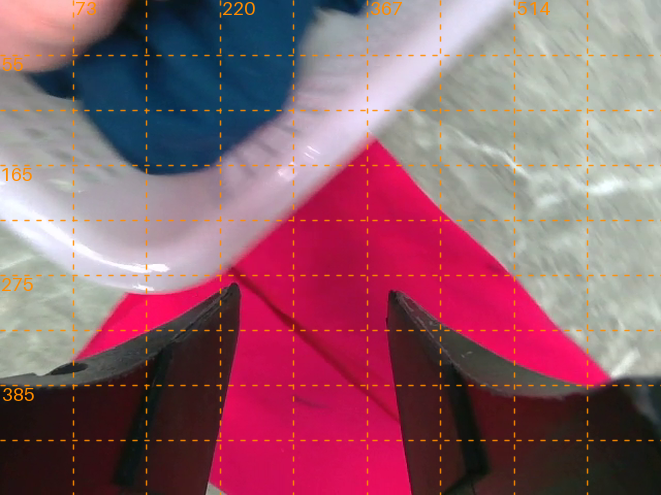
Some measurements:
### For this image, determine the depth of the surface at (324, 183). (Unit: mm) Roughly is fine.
I'd estimate 230 mm.

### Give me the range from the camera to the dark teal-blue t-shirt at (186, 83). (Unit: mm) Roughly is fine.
About 144 mm from the camera.

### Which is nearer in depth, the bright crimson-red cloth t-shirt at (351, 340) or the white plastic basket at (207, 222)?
Looks like the white plastic basket.

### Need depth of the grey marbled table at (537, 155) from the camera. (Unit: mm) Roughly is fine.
Roughly 248 mm from the viewpoint.

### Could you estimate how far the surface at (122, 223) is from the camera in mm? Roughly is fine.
Estimated at 134 mm.

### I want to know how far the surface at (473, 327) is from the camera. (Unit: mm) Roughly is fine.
Approximately 261 mm.

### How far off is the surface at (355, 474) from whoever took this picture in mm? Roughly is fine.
I'd estimate 270 mm.

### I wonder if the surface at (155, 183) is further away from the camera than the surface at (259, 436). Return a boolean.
False

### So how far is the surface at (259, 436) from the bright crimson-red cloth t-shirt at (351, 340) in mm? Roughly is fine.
About 85 mm apart.

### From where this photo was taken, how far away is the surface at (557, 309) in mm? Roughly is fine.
That's 273 mm.

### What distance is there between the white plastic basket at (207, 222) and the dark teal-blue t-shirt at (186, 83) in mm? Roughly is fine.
About 56 mm.

